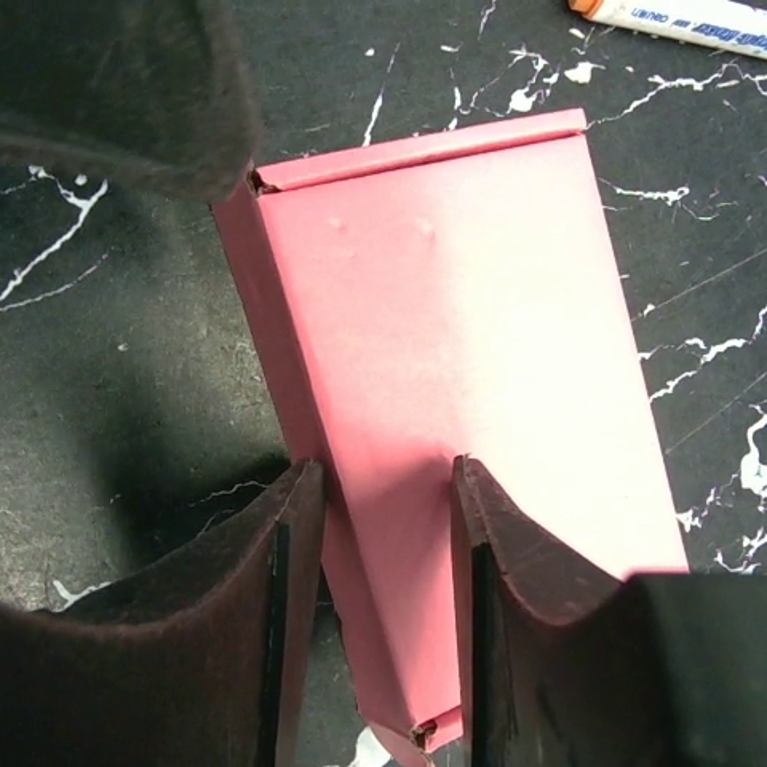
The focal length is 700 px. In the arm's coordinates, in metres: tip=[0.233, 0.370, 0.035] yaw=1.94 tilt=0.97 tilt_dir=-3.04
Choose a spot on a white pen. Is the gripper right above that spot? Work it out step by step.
White pen: at (715, 32)
Where the gripper would land: (385, 472)
Offset right in the image ~ 0.107 m
Offset up in the image ~ 0.125 m
Image right, in the arm's axes = (cos(yaw), sin(yaw)) = (cos(1.94), sin(1.94)) = (-0.361, 0.933)
Image up, in the arm's axes = (-sin(yaw), cos(yaw)) = (-0.933, -0.361)
Move = offset right * image right + offset up * image up = 0.107 * (-0.361, 0.933) + 0.125 * (-0.933, -0.361) = (-0.155, 0.055) m
Goal = tip + move = (0.233, 0.370) + (-0.155, 0.055) = (0.078, 0.425) m
Length of the move = sqrt((-0.155)**2 + 0.055**2) = 0.164 m
Lined up (within 0.02 m)? 0.164 >= 0.02, so no
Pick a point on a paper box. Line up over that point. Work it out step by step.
Paper box: at (417, 246)
Where the gripper would land: (385, 472)
Offset right in the image ~ 0.005 m
Offset up in the image ~ 0.047 m
Image right, in the arm's axes = (cos(yaw), sin(yaw)) = (cos(1.94), sin(1.94)) = (-0.361, 0.933)
Image up, in the arm's axes = (-sin(yaw), cos(yaw)) = (-0.933, -0.361)
Move = offset right * image right + offset up * image up = 0.005 * (-0.361, 0.933) + 0.047 * (-0.933, -0.361) = (-0.046, -0.012) m
Goal = tip + move = (0.233, 0.370) + (-0.046, -0.012) = (0.187, 0.358) m
Length of the move = sqrt((-0.046)**2 + (-0.012)**2) = 0.048 m
Lined up before the move (within 0.02 m)? 0.048 >= 0.02, so no
